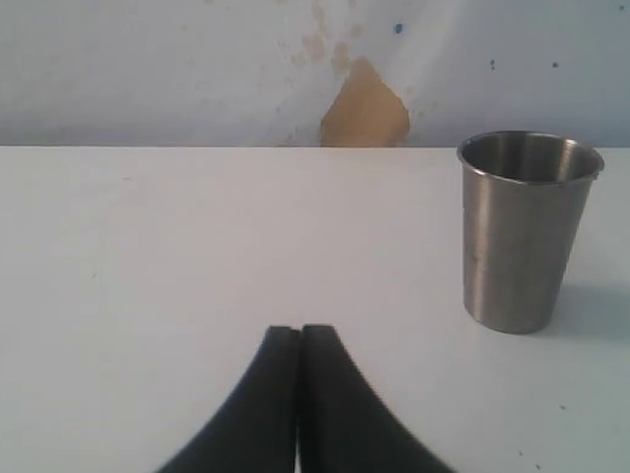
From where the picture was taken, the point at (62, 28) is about 0.711 metres away.
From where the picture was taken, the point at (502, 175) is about 0.428 metres away.
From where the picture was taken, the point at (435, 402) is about 0.370 metres away.
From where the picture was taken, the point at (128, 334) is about 0.430 metres away.
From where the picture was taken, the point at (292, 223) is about 0.569 metres away.
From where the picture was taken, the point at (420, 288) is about 0.473 metres away.
